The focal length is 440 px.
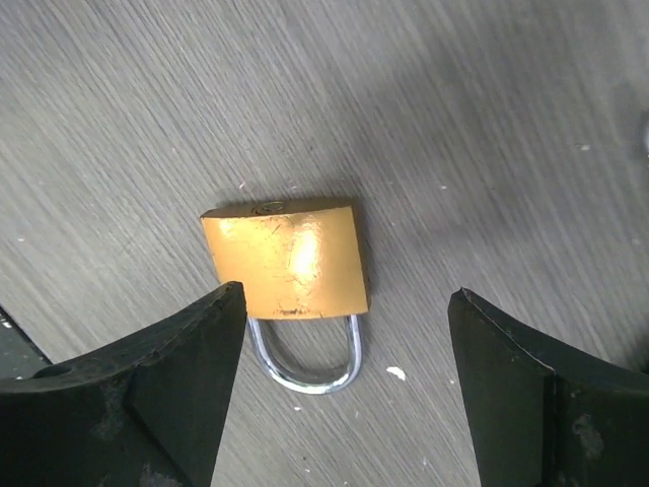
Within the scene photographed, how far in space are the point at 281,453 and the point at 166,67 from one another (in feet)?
0.70

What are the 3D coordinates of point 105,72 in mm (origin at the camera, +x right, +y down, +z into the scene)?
(-90, -71, 187)

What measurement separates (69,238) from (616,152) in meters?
0.25

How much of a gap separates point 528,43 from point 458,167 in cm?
4.9

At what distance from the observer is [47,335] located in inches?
10.38

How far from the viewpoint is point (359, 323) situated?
8.20 inches

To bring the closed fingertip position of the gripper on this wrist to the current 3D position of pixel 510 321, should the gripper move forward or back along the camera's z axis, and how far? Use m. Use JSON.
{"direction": "back", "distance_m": 0.043}

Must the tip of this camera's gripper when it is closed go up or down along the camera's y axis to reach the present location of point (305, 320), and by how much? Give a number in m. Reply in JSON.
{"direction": "down", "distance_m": 0.020}

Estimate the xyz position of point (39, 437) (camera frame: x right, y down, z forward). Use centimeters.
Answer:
(-3.5, 2.4, 5.6)

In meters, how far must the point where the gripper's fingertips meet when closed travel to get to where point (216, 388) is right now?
0.05

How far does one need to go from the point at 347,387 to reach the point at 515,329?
0.14 m

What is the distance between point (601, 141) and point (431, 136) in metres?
0.06

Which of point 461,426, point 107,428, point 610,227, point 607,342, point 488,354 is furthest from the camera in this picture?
point 461,426

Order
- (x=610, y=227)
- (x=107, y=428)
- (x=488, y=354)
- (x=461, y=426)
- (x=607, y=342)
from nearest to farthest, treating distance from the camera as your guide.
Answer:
(x=107, y=428)
(x=488, y=354)
(x=610, y=227)
(x=607, y=342)
(x=461, y=426)

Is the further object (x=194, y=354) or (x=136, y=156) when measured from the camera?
(x=136, y=156)

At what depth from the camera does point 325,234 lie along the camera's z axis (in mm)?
177

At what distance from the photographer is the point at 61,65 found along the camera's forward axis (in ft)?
0.63

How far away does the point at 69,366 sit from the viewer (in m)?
0.08

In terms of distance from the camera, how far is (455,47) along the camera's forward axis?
0.497 feet

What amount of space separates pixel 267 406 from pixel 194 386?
0.15 metres

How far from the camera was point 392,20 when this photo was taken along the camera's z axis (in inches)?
6.03

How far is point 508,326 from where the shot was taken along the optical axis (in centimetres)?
10.2

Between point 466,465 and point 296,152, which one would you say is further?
point 466,465

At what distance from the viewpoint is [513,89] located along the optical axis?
15.2 cm

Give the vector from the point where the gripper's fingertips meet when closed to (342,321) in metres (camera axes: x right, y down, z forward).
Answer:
(0.001, 0.020, 0.062)

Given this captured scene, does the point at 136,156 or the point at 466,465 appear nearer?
the point at 136,156

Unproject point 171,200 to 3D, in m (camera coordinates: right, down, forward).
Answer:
(-0.069, -0.020, 0.206)
